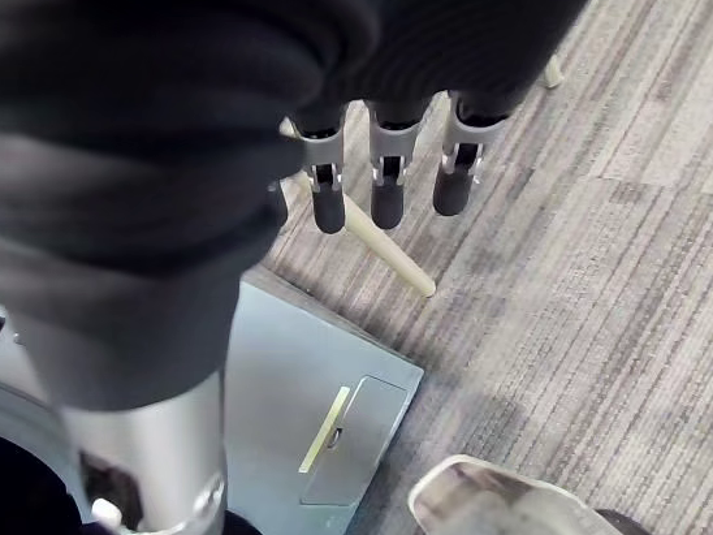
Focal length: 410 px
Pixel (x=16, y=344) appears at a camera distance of 20.2 cm.
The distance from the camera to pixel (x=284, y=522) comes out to 36.1 cm.
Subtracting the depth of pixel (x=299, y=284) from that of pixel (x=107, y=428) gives -63.5 cm.
